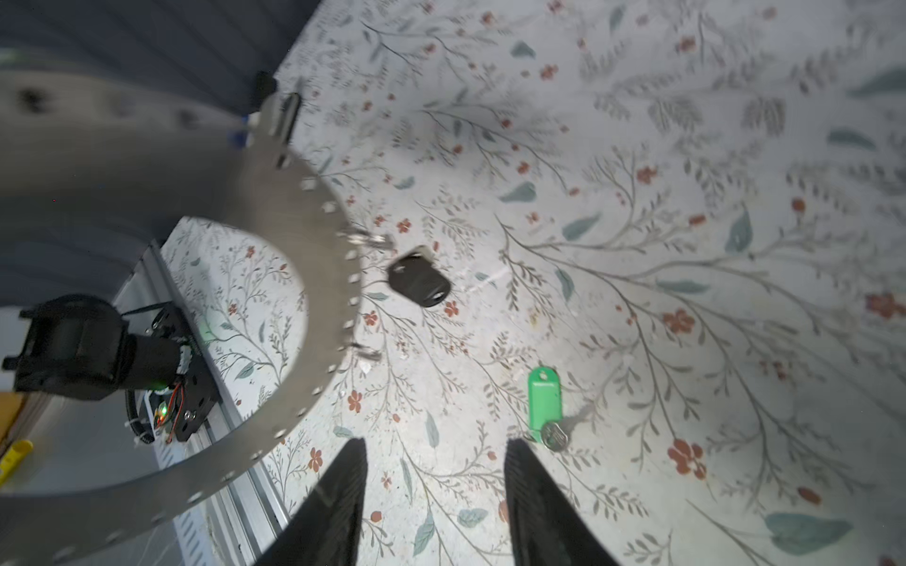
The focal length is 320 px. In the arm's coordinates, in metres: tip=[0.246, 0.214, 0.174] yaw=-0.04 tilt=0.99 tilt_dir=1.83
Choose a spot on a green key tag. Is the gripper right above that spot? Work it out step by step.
Green key tag: at (545, 403)
Going straight down, the gripper lands at: (523, 448)
Offset right in the picture ≈ 0.019 m
Offset up in the picture ≈ 0.027 m
Picture right, in the arm's axes = (cos(yaw), sin(yaw)) = (cos(-0.04), sin(-0.04)) = (0.999, -0.040)
Picture up, in the arm's axes = (-sin(yaw), cos(yaw)) = (0.040, 0.999)
Move = offset right × picture right + offset up × picture up = 0.019 × (0.999, -0.040) + 0.027 × (0.040, 0.999) = (0.020, 0.026) m
New position = tip + move = (0.246, 0.214) + (0.020, 0.026) = (0.266, 0.240) m
Length of the move = √(0.020² + 0.026²) = 0.033 m
Lined up (within 0.02 m)? 0.033 ≥ 0.02, so no
